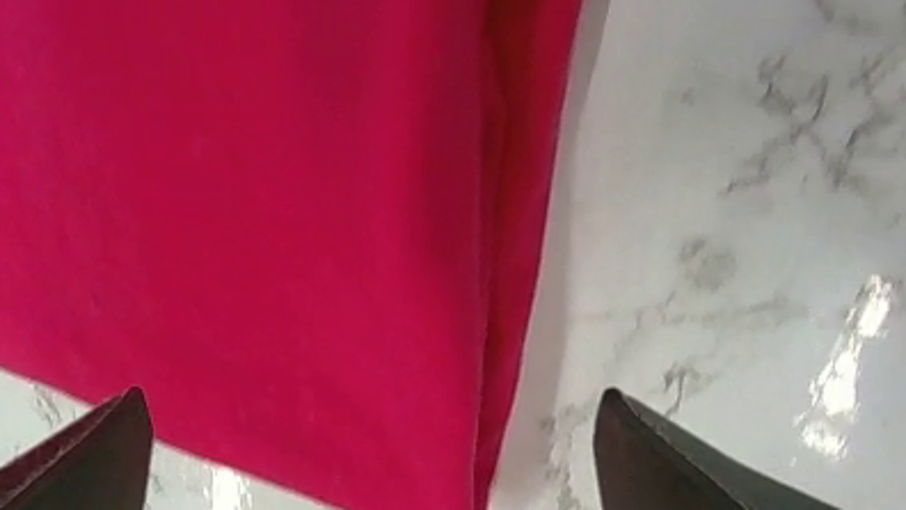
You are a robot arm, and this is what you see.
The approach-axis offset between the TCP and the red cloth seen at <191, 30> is 9.9 centimeters.
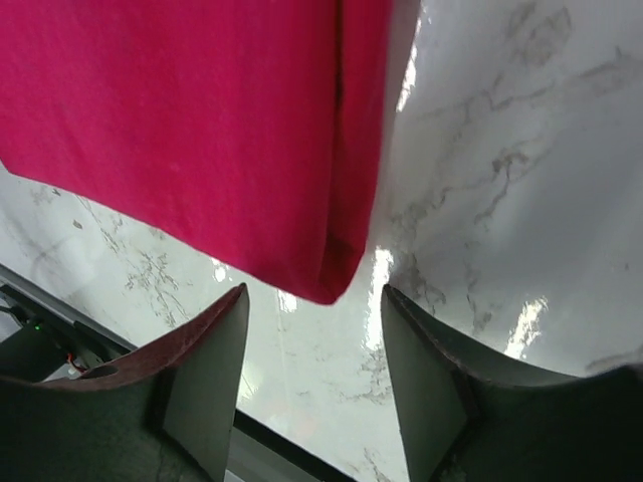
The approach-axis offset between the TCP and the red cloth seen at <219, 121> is 2.3 centimeters.
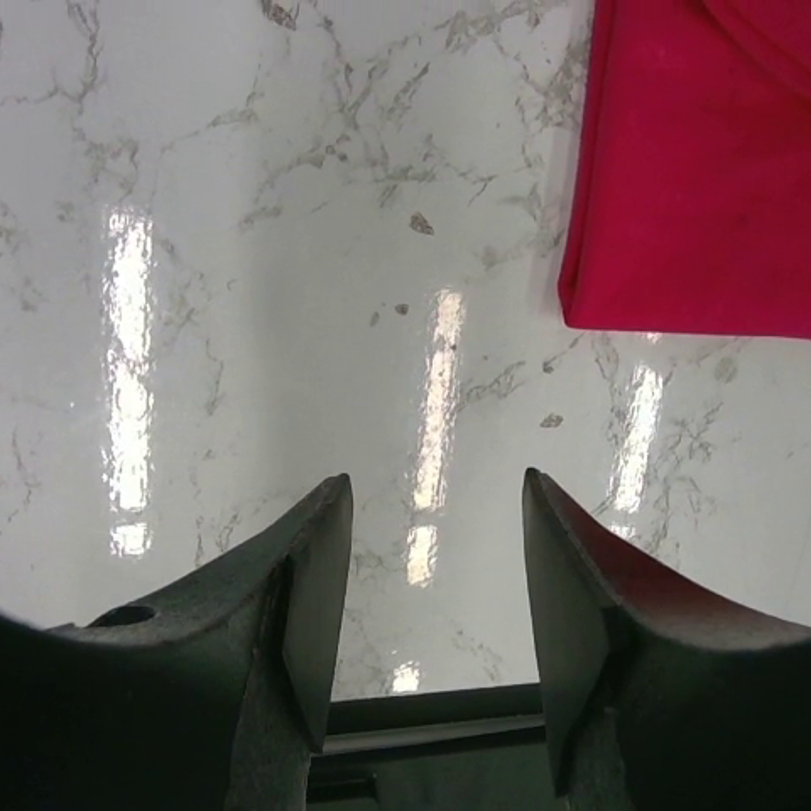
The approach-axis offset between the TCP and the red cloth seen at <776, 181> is 17.4 centimeters.
